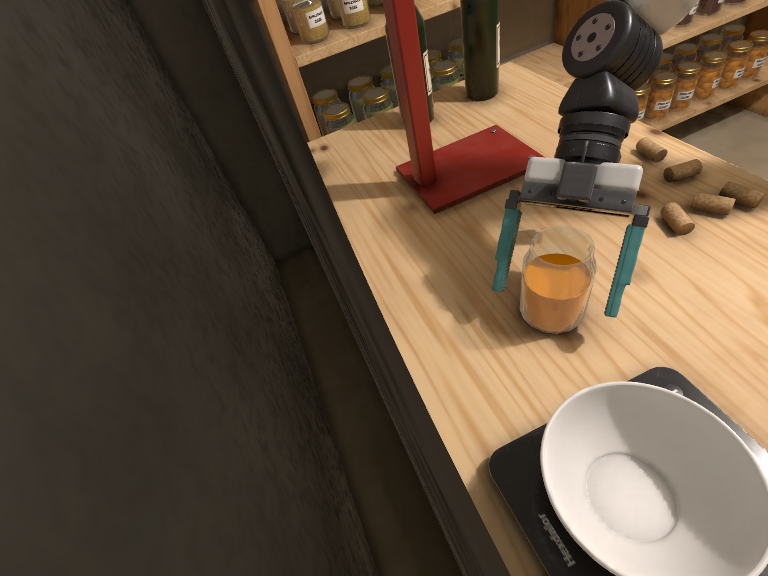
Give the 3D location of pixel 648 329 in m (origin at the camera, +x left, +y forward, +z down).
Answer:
(-0.303, 0.472, 0.048)

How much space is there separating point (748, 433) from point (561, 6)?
161.4 centimetres

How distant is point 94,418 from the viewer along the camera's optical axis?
0.304m

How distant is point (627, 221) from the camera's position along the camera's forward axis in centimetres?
58.6

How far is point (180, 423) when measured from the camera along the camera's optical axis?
42.4 centimetres

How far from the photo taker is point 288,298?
1820 millimetres

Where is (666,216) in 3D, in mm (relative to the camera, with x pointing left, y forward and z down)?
(-385, 561, -98)

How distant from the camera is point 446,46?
1.439 m

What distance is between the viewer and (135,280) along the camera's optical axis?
0.468m

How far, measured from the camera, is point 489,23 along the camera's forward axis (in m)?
0.788

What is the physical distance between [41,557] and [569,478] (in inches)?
14.52

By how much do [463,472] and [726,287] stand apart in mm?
382

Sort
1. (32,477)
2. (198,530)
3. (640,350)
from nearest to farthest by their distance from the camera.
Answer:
(32,477), (198,530), (640,350)

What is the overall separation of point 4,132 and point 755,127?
2.677 m

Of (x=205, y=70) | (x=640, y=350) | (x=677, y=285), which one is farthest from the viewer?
(x=205, y=70)

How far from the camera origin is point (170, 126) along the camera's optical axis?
1028mm

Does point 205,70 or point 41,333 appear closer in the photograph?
point 41,333

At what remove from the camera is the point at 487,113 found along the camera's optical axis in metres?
0.863

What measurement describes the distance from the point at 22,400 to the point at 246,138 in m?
1.506

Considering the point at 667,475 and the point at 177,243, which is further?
the point at 177,243

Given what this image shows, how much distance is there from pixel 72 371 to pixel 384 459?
43.36 inches

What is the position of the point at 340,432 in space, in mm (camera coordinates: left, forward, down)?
(144, 1360, 478)

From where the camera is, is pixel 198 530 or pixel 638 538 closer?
pixel 638 538
